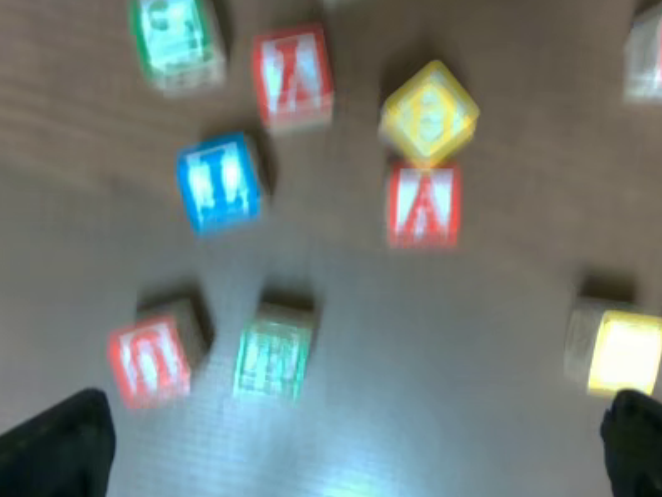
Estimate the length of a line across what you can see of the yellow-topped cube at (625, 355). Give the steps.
Actual size ~ 2.9 cm
Endpoints: (594, 350), (658, 361)
Size in pixels = sqrt((658 - 594)**2 + (361 - 350)**2) = 65 px
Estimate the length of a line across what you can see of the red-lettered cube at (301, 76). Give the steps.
Actual size ~ 3.1 cm
Endpoints: (255, 85), (329, 72)
Size in pixels = sqrt((329 - 255)**2 + (85 - 72)**2) = 75 px
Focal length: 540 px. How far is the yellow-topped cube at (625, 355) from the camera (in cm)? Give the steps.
Depth = focal length * actual size / size in pixels = 540 * 2.9 / 65 = 24.1 cm
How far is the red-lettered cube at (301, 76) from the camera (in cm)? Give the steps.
Depth = focal length * actual size / size in pixels = 540 * 3.1 / 75 = 22.3 cm
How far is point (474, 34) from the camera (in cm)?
25.6
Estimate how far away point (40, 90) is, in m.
0.25
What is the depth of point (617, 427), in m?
0.09
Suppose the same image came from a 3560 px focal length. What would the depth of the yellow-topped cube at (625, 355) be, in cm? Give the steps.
Depth = focal length * actual size / size in pixels = 3560 * 2.9 / 65 = 158.8 cm
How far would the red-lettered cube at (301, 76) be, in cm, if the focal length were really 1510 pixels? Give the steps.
Depth = focal length * actual size / size in pixels = 1510 * 3.1 / 75 = 62.4 cm
